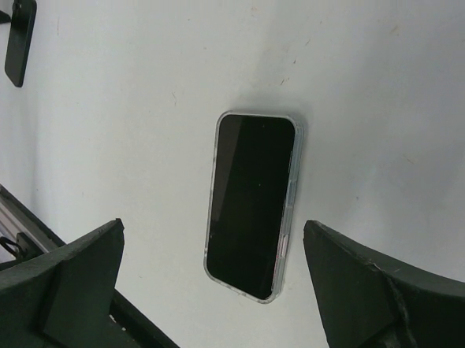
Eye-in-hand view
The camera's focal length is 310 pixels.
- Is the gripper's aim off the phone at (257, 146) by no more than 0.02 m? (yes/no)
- No.
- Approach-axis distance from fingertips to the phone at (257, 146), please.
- Close to 9.6 cm.
